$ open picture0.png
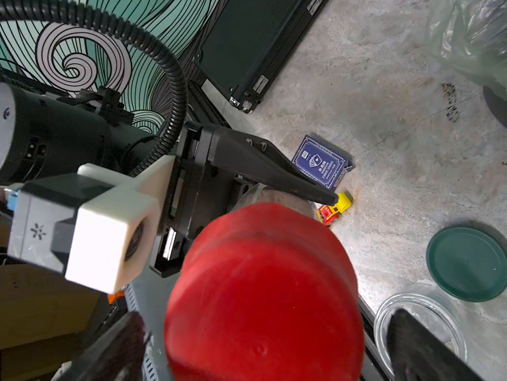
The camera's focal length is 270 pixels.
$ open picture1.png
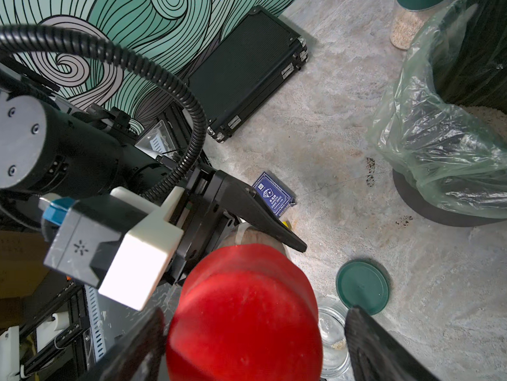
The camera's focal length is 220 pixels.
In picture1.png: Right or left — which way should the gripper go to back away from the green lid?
left

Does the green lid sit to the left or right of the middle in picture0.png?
right

